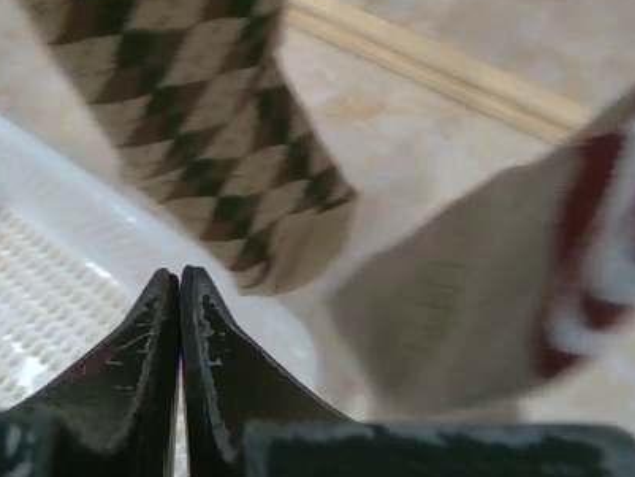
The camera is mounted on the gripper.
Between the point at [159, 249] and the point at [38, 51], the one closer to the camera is the point at [159, 249].
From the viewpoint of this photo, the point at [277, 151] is 29.0 centimetres away.
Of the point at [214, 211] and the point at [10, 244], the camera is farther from the point at [10, 244].
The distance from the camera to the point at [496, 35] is 54.9 centimetres.
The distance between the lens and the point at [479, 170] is 51.6 centimetres.
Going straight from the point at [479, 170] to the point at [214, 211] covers 27.5 centimetres.
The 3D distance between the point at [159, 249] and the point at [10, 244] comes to 18.7 centimetres.
